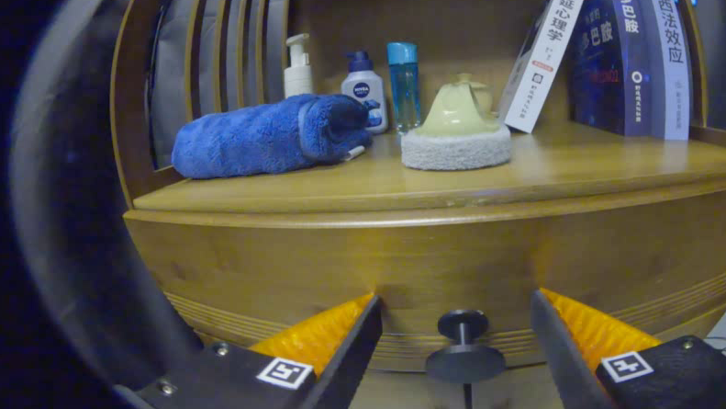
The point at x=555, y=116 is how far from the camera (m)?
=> Roughly 0.384 m
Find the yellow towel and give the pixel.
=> There isn't a yellow towel in this view.
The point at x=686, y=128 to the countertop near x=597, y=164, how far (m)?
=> Roughly 0.176 m
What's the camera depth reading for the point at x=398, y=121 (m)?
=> Roughly 0.395 m
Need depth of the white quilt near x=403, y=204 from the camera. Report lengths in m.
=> This image doesn't seem to have a white quilt in it.
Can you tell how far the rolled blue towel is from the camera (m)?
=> Roughly 0.210 m
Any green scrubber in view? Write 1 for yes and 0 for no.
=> 1
